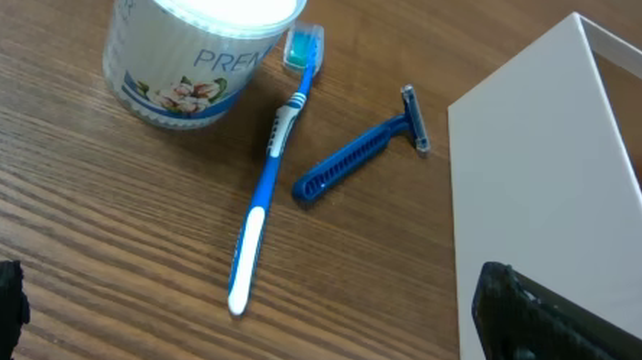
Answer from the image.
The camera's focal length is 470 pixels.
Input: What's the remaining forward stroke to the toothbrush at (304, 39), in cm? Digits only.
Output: 22.7
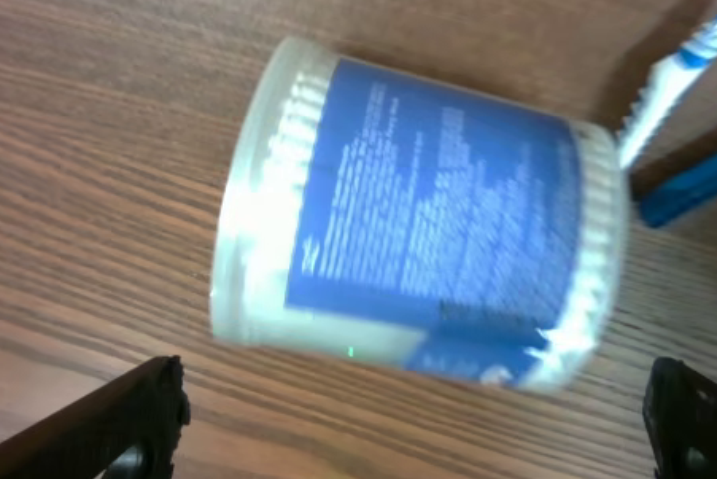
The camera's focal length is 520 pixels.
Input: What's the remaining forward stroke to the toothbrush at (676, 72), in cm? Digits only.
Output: 8.1
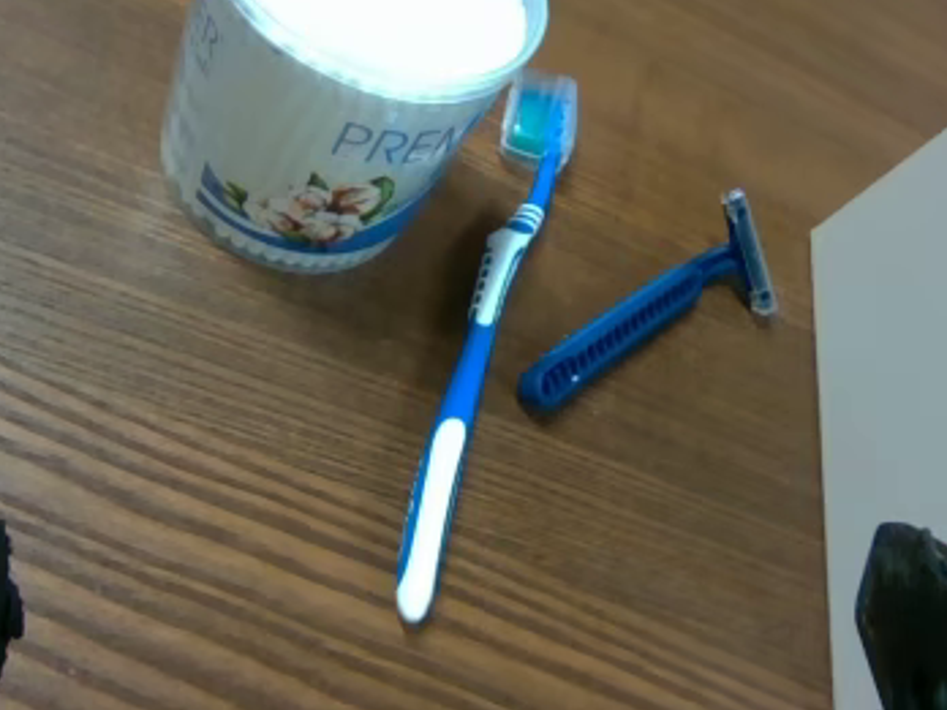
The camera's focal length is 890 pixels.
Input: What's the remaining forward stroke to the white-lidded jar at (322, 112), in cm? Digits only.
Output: 11.1
